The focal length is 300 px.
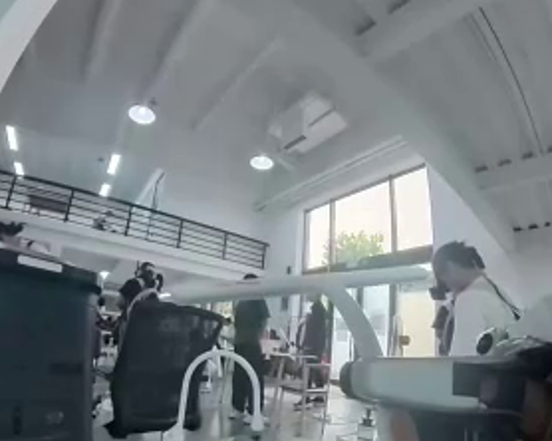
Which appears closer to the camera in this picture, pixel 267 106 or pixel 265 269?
pixel 267 106

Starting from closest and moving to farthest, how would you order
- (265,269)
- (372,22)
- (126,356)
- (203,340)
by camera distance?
(126,356) → (203,340) → (372,22) → (265,269)

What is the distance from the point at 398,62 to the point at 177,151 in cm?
560.8

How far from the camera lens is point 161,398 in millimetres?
1129

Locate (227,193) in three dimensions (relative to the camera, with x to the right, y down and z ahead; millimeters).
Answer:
(-1163, -665, 7257)

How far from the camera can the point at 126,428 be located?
92.8 centimetres

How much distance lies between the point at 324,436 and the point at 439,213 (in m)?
3.858

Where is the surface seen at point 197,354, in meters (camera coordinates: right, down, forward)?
(-0.371, 0.629, 1.289)

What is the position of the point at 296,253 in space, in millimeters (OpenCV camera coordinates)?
(484, 740, 6854)

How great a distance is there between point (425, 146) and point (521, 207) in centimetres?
196.7

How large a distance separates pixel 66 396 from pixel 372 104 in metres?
2.205

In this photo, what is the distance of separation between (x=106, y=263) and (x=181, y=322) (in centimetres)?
515.2

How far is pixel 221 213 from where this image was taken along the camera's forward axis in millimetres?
7039

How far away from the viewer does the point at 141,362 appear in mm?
1098

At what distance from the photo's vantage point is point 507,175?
8.289 feet

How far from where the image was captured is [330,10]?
156.3cm

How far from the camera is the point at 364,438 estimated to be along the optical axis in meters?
1.015

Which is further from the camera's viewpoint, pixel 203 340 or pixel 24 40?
pixel 203 340

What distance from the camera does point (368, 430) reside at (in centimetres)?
104.4

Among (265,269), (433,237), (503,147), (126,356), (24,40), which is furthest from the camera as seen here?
(265,269)

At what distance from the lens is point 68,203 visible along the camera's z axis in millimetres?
5120

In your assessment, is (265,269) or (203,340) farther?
(265,269)

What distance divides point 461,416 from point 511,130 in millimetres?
2863
